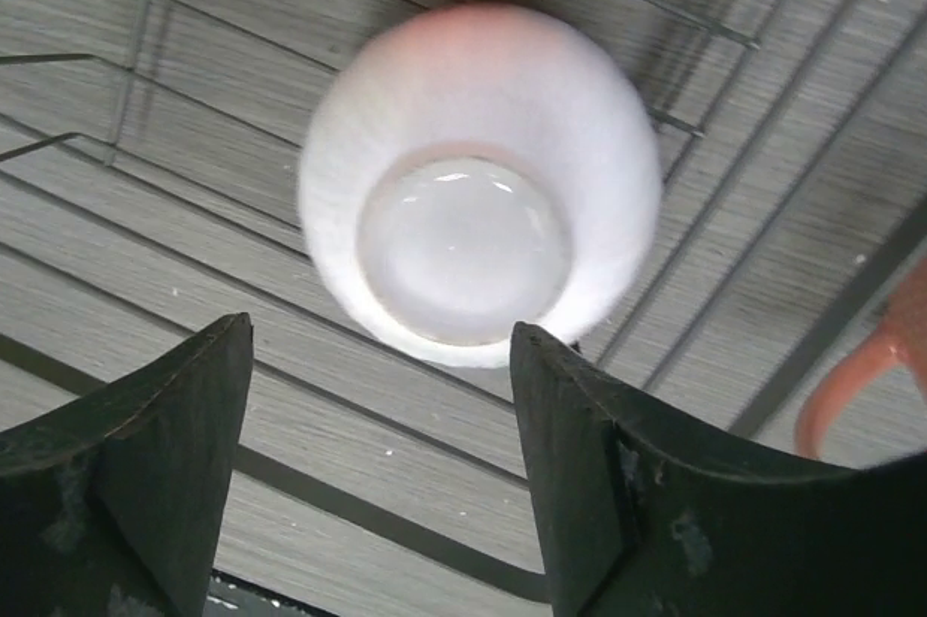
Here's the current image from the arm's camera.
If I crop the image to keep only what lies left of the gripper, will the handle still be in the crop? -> No
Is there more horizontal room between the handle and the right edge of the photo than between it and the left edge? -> No
